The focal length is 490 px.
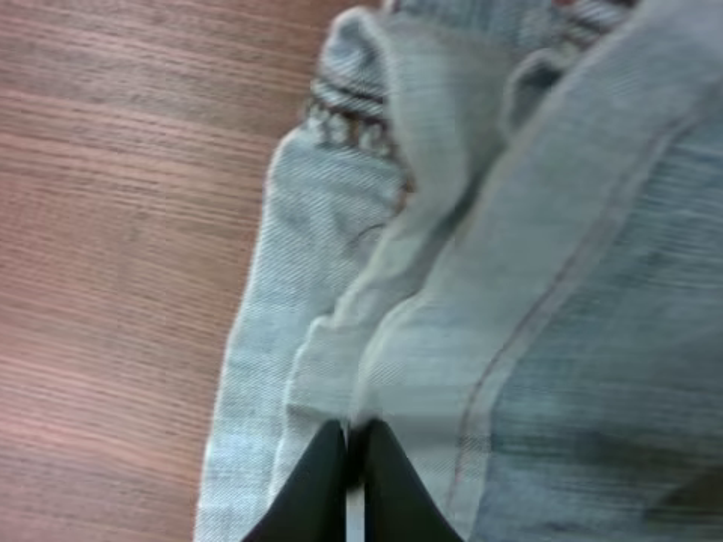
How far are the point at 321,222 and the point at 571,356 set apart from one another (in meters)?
0.082

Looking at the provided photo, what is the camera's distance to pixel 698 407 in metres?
0.137

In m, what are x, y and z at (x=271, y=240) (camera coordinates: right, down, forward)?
(-0.029, -0.010, 0.157)

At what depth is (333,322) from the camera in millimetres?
149

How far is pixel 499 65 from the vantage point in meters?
0.138

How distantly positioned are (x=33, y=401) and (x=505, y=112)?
0.628ft

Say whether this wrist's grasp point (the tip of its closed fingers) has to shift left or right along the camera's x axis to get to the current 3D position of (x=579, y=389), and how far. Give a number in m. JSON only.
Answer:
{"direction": "right", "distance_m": 0.063}

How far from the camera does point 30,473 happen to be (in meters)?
0.187

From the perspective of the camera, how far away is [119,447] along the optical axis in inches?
7.22

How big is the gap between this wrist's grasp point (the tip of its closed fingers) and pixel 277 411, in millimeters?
78

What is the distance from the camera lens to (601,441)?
139 millimetres

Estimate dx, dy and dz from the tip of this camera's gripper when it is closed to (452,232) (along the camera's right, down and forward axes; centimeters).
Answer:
(2.8, -4.5, 4.6)

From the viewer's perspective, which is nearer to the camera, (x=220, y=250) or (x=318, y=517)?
(x=318, y=517)

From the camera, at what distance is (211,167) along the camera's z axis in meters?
0.159

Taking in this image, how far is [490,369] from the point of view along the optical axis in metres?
0.138

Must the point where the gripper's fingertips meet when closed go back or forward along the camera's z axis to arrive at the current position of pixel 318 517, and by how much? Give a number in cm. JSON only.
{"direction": "back", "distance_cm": 3.5}

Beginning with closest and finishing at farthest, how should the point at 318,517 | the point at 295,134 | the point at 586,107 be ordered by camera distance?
the point at 318,517 < the point at 586,107 < the point at 295,134

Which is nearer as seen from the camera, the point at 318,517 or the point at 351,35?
the point at 318,517

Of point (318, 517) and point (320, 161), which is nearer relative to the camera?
point (318, 517)

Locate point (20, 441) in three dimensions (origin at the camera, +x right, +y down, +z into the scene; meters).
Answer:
(-0.130, 0.065, 0.184)

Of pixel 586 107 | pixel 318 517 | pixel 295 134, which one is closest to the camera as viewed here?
pixel 318 517

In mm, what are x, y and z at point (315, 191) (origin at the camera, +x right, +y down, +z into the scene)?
(-14, -24, 150)

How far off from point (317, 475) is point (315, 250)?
0.089m

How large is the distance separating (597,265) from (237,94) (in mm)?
119

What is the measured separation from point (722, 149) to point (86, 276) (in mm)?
197

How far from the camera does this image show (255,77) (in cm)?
15.2

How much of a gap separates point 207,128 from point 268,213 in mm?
33
